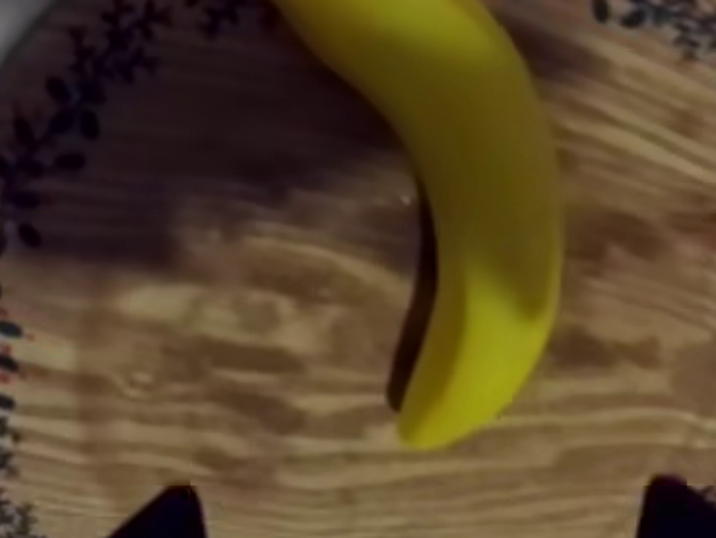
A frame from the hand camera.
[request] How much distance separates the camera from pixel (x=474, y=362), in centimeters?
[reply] 18.8
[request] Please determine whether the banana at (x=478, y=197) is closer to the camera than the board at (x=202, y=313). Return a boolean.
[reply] true
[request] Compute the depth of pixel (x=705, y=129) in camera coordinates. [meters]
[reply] 0.191
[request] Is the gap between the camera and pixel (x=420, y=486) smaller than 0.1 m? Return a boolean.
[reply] false
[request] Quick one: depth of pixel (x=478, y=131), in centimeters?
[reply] 16.1
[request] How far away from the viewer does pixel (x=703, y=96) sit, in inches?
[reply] 7.3
